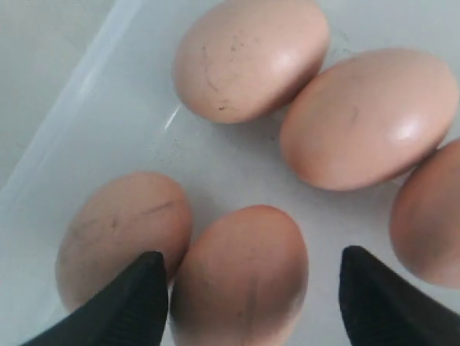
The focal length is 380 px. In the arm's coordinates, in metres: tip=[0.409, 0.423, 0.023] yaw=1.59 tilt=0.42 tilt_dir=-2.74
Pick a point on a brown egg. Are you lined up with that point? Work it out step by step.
Brown egg: at (379, 110)
Going straight down, the gripper lands at: (251, 278)
Error right in the picture ~ 0.039 m
Error up in the picture ~ 0.052 m
Picture right, in the arm's axes = (cos(yaw), sin(yaw)) = (cos(1.59), sin(1.59)) = (-0.019, 1.000)
Picture up, in the arm's axes = (-sin(yaw), cos(yaw)) = (-1.000, -0.019)
Move = error right * picture right + error up * picture up = 0.039 * (-0.019, 1.000) + 0.052 * (-1.000, -0.019) = (-0.053, 0.038) m
Goal = tip + move = (0.409, 0.423) + (-0.053, 0.038) = (0.356, 0.461) m
Length of the move = sqrt((-0.053)**2 + 0.038**2) = 0.065 m
Lined up (within 0.02 m)? 0.065 >= 0.02, so no
